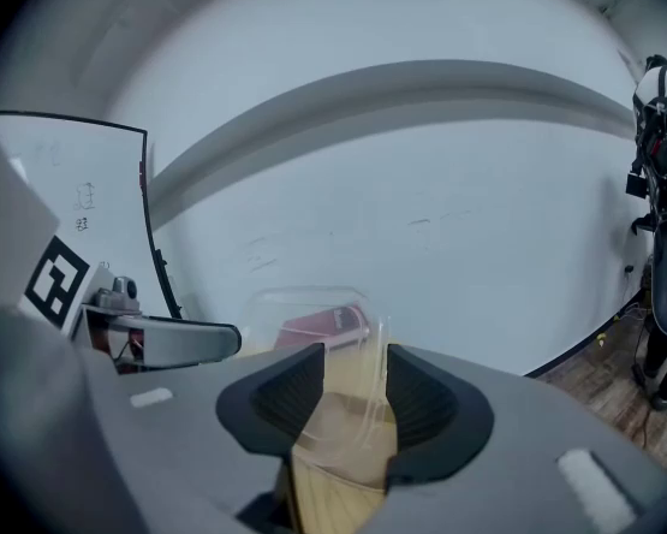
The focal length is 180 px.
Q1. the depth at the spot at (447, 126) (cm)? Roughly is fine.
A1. 46 centimeters

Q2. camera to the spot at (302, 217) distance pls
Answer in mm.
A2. 641 millimeters

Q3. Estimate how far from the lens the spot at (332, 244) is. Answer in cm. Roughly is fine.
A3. 64 centimeters

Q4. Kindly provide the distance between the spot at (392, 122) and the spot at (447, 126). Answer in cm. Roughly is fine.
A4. 21 centimeters

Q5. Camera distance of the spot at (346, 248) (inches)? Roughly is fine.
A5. 25 inches

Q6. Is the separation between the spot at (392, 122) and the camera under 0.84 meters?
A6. yes

